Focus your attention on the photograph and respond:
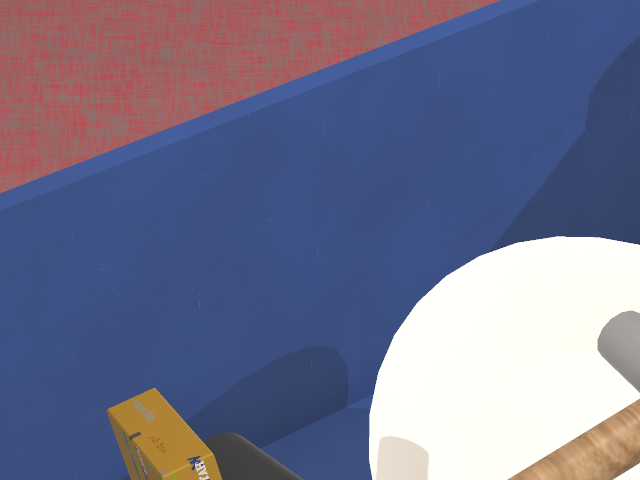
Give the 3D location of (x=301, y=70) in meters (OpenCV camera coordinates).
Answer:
(-0.021, -0.192, 2.777)

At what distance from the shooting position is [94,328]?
3.816 ft

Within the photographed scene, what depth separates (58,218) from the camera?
3.643ft

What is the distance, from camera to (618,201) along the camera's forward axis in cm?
139.1

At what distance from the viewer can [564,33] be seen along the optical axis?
4.201ft

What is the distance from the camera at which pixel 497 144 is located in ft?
4.238

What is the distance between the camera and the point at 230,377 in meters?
1.247

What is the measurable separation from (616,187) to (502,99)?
0.136 meters

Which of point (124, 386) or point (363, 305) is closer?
point (124, 386)

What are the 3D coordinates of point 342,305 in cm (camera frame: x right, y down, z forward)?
(1.2, 3.4, 127.6)

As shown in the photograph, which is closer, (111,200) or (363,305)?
(111,200)

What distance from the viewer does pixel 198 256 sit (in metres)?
1.185

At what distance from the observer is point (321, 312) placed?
4.160ft

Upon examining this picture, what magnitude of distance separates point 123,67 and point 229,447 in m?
1.604

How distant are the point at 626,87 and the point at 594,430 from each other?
0.992 ft

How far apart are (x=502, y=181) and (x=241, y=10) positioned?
5.232ft

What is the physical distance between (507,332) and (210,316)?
150 millimetres

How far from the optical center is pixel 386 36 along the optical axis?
284.5 cm

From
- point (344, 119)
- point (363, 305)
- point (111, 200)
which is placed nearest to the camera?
point (111, 200)

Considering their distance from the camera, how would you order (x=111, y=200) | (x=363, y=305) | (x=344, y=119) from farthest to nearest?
(x=363, y=305) → (x=344, y=119) → (x=111, y=200)

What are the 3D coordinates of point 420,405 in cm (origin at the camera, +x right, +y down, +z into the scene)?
(4.9, 8.0, 119.2)

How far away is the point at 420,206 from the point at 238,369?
0.128 meters
